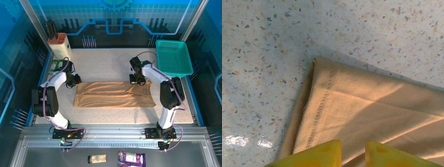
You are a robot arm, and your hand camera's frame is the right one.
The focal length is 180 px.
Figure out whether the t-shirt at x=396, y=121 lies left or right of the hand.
Right.
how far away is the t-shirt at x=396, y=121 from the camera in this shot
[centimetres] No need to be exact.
16 cm.
